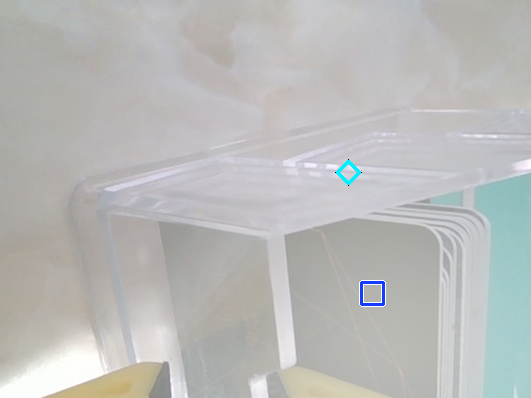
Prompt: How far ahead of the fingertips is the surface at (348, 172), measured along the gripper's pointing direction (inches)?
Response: approx. 0.9 inches

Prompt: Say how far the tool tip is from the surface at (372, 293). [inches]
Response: approx. 1.4 inches

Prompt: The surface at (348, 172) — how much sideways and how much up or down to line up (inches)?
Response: right: 1.0 inches, up: 1.4 inches

